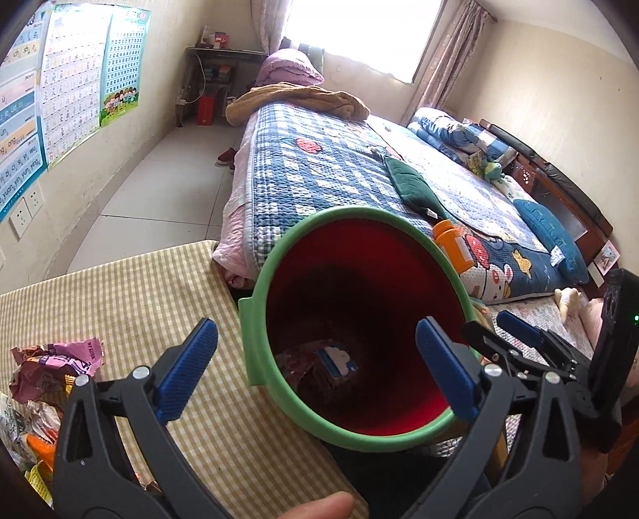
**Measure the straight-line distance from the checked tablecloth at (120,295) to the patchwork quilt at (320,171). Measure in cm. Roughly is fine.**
47 centimeters.

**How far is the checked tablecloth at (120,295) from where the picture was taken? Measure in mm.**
237 millimeters.

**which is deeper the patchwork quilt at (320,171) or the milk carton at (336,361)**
The patchwork quilt.

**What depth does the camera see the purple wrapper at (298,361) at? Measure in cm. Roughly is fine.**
30 centimeters.

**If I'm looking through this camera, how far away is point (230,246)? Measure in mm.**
323 millimeters.

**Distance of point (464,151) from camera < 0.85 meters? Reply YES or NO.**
NO.

